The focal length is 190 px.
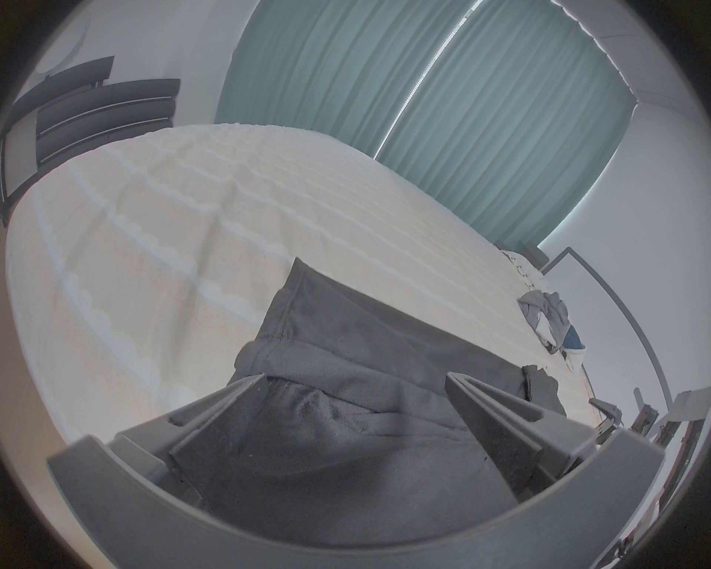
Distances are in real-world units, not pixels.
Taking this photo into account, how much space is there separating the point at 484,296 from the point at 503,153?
1490mm

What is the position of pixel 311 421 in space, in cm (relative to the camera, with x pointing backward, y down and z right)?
(-9.8, 8.1, -2.5)

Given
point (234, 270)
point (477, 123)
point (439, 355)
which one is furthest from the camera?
point (477, 123)

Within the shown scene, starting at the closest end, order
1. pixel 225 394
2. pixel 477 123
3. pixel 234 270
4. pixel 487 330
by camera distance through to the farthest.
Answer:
pixel 225 394 < pixel 234 270 < pixel 487 330 < pixel 477 123

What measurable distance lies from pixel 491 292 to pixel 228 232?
58.7 cm

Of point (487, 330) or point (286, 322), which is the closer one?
point (286, 322)

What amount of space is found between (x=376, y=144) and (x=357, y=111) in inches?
11.63

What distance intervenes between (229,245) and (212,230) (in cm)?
2.6

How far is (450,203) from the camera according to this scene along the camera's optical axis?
142.3 centimetres

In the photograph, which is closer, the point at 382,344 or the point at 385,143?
the point at 382,344

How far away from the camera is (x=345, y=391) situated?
117mm

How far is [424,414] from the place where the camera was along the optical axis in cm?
13.1

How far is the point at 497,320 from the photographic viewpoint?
0.36 metres

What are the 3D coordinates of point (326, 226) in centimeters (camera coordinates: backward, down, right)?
(-26.6, -8.2, -4.0)

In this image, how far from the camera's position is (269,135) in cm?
48.1

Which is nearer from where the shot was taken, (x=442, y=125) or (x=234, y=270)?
(x=234, y=270)

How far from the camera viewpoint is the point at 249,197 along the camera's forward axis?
8.95 inches

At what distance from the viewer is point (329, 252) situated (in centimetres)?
23.2

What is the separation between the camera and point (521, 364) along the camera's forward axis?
11.75 inches

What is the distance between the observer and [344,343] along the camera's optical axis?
147 mm

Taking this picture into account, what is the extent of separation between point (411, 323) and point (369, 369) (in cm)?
9.0

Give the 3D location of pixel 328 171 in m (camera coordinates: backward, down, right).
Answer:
(-0.449, -0.290, -0.066)

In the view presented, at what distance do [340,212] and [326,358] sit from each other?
0.26 metres
